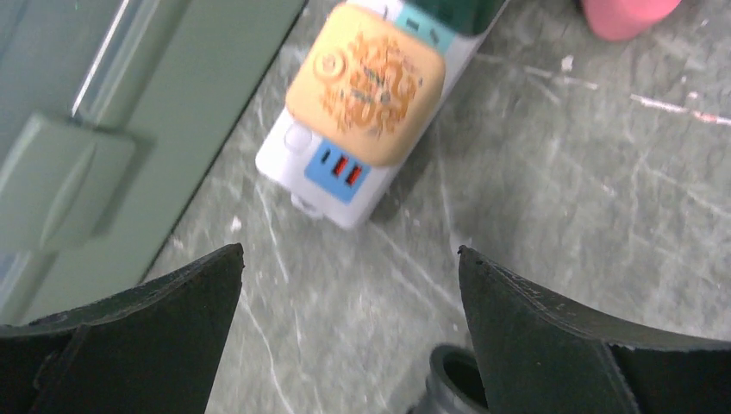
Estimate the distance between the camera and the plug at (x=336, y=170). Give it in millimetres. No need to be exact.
About 231 millimetres
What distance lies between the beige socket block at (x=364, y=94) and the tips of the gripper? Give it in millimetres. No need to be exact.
About 68 millimetres
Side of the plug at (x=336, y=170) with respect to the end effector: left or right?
Left
